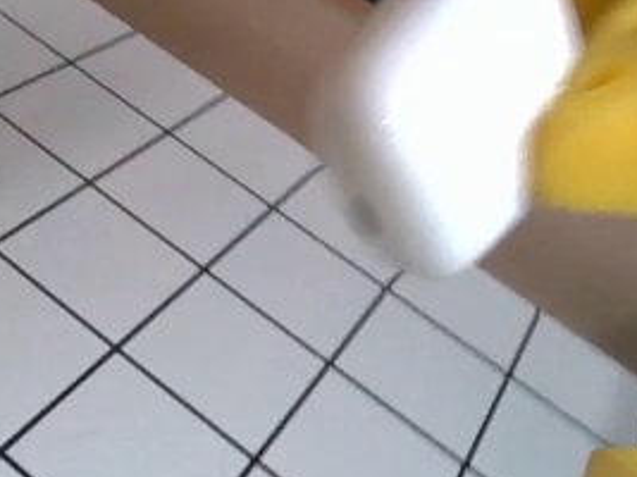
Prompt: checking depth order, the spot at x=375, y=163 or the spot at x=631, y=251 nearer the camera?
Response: The spot at x=375, y=163

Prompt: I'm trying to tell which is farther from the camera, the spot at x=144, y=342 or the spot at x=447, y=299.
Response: The spot at x=447, y=299

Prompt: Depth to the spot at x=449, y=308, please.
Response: 70.7 centimeters

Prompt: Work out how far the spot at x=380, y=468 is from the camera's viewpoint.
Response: 56.9 centimeters

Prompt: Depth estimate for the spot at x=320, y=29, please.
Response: 79.9 centimeters

